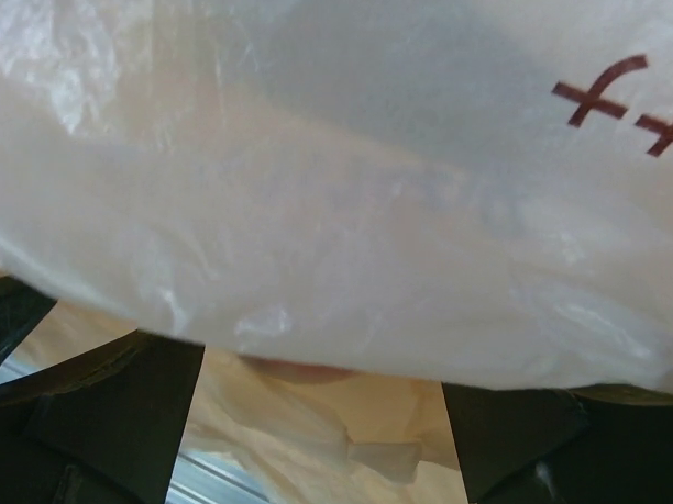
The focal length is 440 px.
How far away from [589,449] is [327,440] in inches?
5.63

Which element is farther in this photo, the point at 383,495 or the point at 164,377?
the point at 383,495

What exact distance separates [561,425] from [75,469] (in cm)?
8.0

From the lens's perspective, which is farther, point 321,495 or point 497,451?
point 321,495

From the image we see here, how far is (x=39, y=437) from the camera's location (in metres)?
0.064

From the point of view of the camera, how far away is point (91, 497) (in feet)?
0.258

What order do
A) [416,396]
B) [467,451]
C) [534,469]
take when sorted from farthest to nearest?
1. [416,396]
2. [467,451]
3. [534,469]

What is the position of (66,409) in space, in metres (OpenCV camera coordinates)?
(-0.045, 0.026, 0.071)

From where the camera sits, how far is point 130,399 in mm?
93

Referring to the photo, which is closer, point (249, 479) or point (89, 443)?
point (89, 443)

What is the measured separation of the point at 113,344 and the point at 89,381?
2.3cm

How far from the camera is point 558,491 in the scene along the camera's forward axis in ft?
0.227

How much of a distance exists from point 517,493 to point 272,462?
144mm

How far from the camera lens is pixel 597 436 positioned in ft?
0.185

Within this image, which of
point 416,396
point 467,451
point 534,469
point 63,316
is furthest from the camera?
point 63,316

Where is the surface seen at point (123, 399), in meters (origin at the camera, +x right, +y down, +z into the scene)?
(-0.045, 0.031, 0.090)

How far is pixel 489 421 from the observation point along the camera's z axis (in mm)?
95

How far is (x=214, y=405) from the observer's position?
19.7 centimetres

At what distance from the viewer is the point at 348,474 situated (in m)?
0.193

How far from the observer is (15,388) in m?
0.078

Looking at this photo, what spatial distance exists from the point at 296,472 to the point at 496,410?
0.137 m

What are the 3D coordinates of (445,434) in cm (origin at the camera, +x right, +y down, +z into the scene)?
(4.4, 7.4, 17.5)

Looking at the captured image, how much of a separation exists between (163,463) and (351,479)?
110mm
